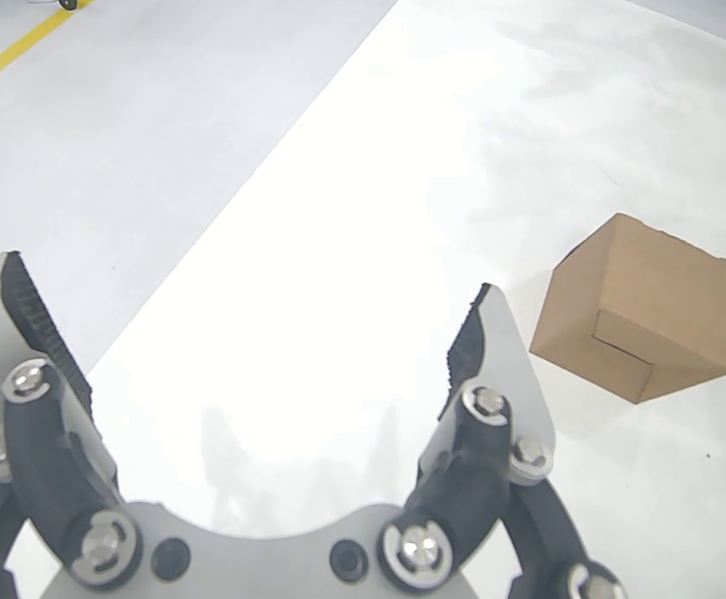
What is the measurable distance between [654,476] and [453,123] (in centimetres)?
33.5

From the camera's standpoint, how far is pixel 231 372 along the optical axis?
0.29 meters

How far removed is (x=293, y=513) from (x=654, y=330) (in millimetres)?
235

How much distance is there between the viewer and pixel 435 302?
0.35m

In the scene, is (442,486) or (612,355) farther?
(612,355)

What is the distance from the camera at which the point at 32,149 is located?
109.2 centimetres

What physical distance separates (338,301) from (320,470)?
12.3 centimetres

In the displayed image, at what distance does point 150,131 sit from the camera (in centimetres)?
117.1

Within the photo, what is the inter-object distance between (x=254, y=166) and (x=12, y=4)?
61.68 inches

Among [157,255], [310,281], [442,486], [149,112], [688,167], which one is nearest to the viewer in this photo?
[442,486]

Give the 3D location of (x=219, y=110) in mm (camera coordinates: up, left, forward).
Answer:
(605, 448, 1232)

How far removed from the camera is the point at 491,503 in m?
0.08

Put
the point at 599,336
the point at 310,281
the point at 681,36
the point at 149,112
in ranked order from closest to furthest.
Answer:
the point at 599,336 < the point at 310,281 < the point at 681,36 < the point at 149,112

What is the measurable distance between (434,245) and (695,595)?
11.09 inches

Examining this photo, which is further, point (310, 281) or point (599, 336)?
point (310, 281)

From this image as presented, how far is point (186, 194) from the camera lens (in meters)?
1.08

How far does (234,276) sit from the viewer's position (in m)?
0.33

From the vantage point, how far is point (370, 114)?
1.409 ft

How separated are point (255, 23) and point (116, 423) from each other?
1652mm

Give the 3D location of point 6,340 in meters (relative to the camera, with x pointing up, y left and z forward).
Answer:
(-0.009, 0.067, 0.067)

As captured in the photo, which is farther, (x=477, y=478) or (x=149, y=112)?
(x=149, y=112)

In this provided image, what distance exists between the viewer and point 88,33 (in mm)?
1357

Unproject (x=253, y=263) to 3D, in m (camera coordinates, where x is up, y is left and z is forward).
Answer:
(0.029, 0.089, 0.335)
